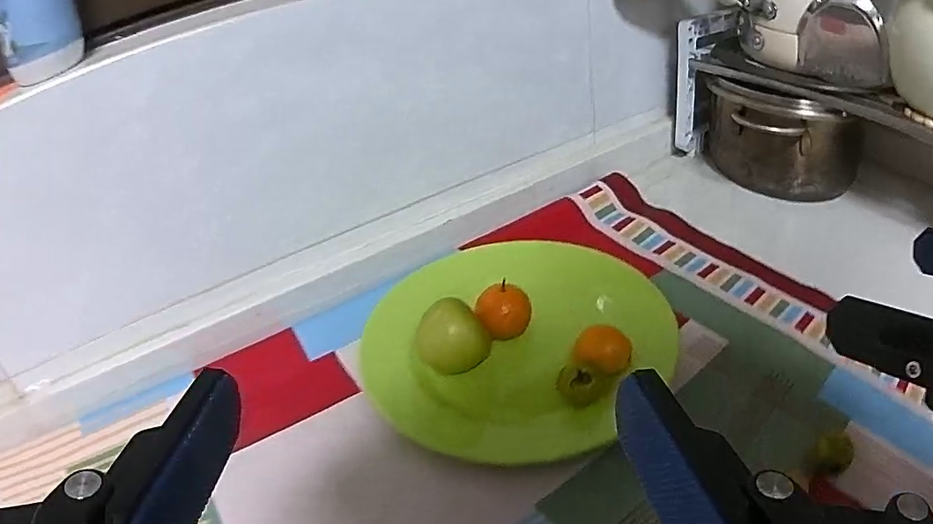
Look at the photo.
- Which vertical edge of the picture, right or left, is furthest from the rack at [867, 99]?
- Left.
- Suppose the image is mirrored across its vertical midline. Is the green plate at [620, 301] then right or left of centre?
- Left.
- Would making a life-size cutout of the green apple as large as the green plate at [620, 301] really is require scaling it up?
- Yes.
- The left gripper takes the green plate at [620, 301] and the right gripper takes the green apple, both held across their width. Which gripper is opened further, right arm or left arm?
- Left arm.
- After exchanging the two side halves of this picture, would the right half contain the part of the rack at [867, 99]?
- No.
